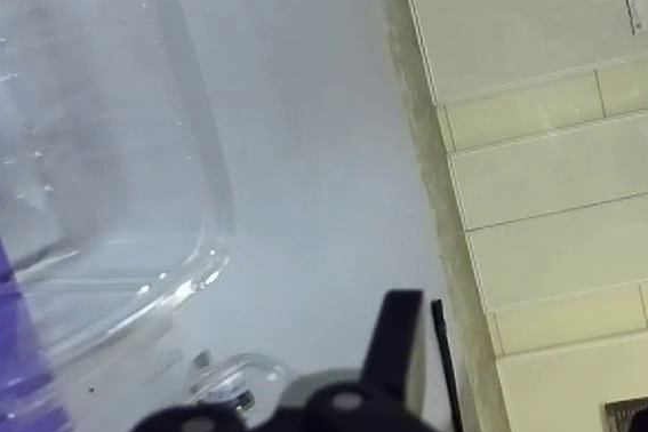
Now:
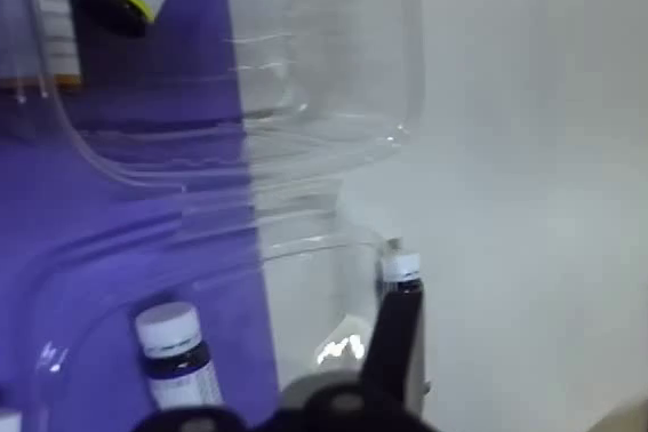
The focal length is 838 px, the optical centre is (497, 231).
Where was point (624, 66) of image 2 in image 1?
[357, 98]
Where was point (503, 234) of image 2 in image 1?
[299, 306]
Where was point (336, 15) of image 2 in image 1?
[85, 117]
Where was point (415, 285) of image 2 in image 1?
[243, 397]
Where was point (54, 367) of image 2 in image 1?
out of view
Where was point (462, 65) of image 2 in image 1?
[221, 138]
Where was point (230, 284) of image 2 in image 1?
out of view
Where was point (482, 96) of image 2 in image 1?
[247, 166]
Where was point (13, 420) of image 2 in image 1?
out of view
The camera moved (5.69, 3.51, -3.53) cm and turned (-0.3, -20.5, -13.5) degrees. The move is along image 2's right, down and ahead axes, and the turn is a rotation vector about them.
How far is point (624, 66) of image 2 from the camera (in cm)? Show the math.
Match in image 1: (357, 98)
Lens distortion: small
Corrected for the turn = (357, 98) rotated by (0.3, 20.5, 13.5) degrees = (694, 98)
Parallax in x = 694 - 624 = 70 px
Pixels from centre = 694 - 497 = 197 px
Depth = (focal length * move right - pixels from centre * move ahead) / parallax = (838 * 5.69 - 197 * (-3.53)) / 70 = (4768.22 - (-695.41)) / 70 = 5463.63 / 70 = 78.1 cm
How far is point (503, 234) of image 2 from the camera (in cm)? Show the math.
Match in image 1: (299, 306)
Lens distortion: small
Corrected for the turn = (299, 306) rotated by (0.3, 20.5, 13.5) degrees = (589, 288)
Parallax in x = 589 - 503 = 86 px
Pixels from centre = 589 - 497 = 92 px
Depth = (focal length * move right - pixels from centre * move ahead) / parallax = (838 * 5.69 - 92 * (-3.53)) / 86 = (4768.22 - (-324.76)) / 86 = 5092.98 / 86 = 59.2 cm
